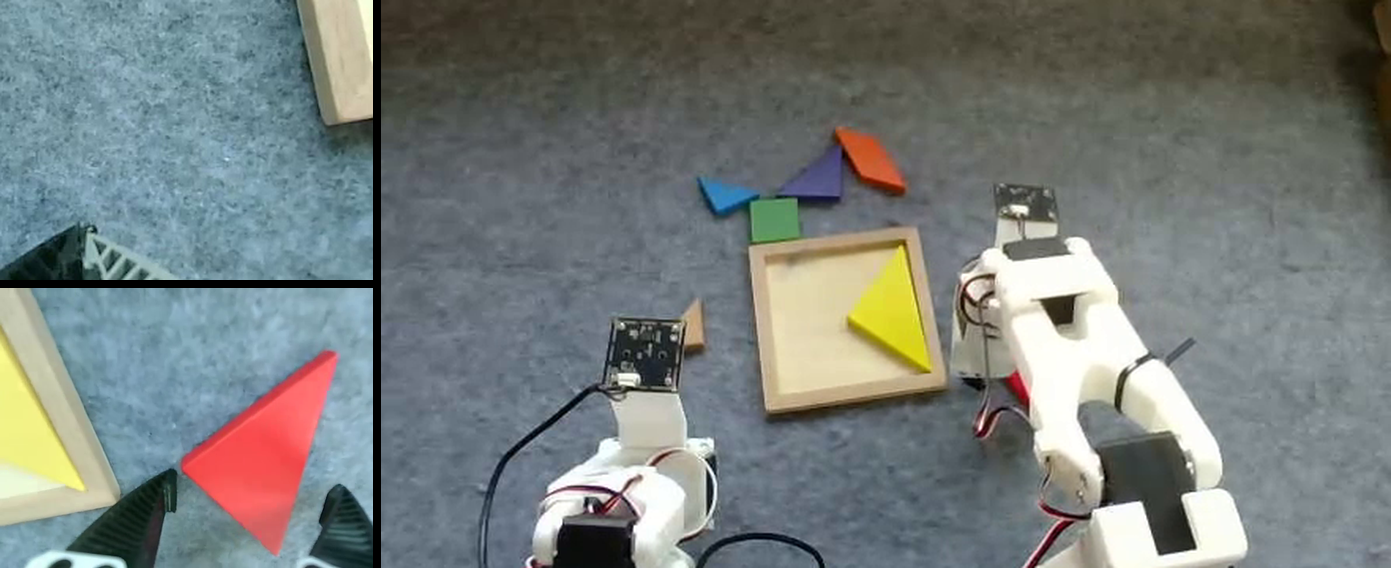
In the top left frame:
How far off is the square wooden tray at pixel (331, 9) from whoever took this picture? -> 13.1 cm.
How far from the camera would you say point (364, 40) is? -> 13.2 cm.
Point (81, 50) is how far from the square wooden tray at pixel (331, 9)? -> 5.4 cm.
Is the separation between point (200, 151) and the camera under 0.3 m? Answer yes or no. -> Yes.
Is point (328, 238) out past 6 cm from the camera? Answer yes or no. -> Yes.
